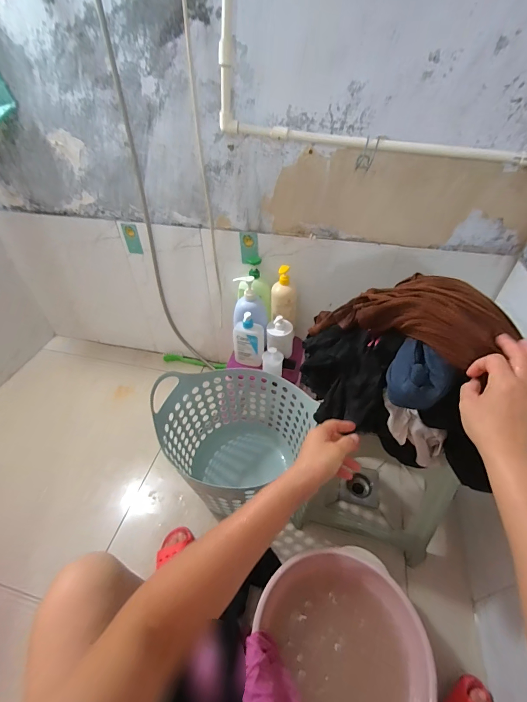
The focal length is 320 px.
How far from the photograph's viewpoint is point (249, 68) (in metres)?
0.732

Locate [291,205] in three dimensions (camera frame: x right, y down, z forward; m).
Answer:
(0.079, -0.415, 0.919)

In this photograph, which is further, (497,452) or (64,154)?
(64,154)

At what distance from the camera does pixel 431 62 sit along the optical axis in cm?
66.0

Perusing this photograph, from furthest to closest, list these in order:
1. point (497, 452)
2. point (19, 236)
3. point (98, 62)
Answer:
1. point (19, 236)
2. point (98, 62)
3. point (497, 452)

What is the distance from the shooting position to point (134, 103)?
0.825m

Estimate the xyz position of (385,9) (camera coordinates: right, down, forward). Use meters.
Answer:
(0.233, -0.655, 0.617)

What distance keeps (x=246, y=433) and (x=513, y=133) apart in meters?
1.104

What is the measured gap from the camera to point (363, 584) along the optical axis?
0.773 metres

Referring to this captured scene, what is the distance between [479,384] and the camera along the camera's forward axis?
0.417 meters

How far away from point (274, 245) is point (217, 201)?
212mm

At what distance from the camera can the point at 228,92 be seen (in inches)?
27.47

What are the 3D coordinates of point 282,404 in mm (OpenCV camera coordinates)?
(60, 172, 1037)

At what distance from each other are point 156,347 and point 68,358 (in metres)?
0.459

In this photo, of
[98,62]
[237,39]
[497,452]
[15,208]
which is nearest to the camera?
[497,452]

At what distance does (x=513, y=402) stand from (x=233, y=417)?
0.901 m

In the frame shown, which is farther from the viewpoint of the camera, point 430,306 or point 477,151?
point 477,151

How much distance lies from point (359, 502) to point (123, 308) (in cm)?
125.7

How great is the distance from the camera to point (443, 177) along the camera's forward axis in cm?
79.1

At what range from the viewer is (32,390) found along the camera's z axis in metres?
1.434

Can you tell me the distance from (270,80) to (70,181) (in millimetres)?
685

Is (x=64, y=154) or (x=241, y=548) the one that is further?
(x=64, y=154)

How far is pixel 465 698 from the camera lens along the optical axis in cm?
68.1
